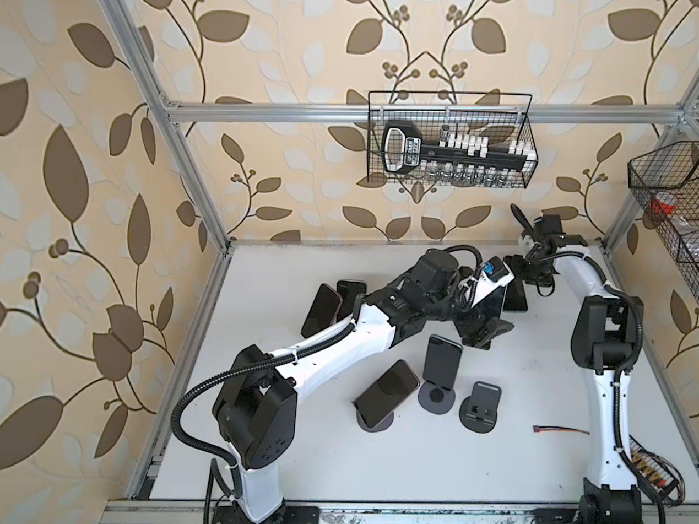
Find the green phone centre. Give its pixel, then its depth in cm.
(445, 355), 79.4 cm
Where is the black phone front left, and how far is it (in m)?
(379, 399), 0.854 m
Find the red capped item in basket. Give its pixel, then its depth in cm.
(664, 202), 88.8 cm
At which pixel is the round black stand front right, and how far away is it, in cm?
(471, 412), 84.5 cm
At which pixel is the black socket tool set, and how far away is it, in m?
(405, 150), 0.862 m
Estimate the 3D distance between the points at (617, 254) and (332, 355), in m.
1.076
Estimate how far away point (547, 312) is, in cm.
106.4
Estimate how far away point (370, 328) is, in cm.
56.6
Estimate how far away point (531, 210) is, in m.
1.176
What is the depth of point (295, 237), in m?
1.259
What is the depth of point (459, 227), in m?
1.231
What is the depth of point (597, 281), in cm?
72.4
